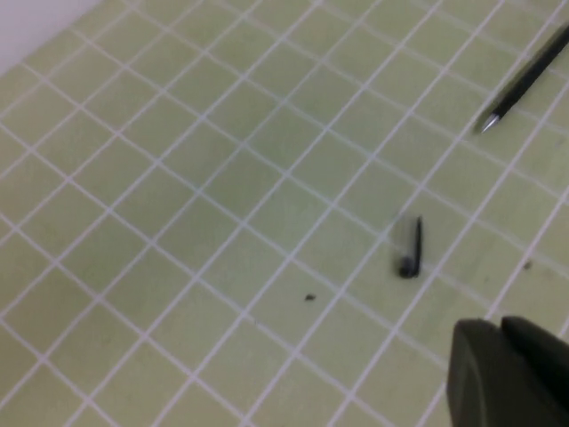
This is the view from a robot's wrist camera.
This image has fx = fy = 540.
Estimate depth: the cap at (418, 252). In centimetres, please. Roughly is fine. It's about 34 cm away.
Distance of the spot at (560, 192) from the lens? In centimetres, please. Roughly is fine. I'd estimate 36 cm.
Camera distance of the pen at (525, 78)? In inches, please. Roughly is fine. 15 in from the camera.
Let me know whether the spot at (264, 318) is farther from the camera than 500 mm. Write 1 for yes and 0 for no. 0
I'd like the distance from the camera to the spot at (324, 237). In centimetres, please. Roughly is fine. Around 35 cm.
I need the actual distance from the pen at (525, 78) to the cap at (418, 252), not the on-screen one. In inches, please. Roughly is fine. About 6 in, straight-line.
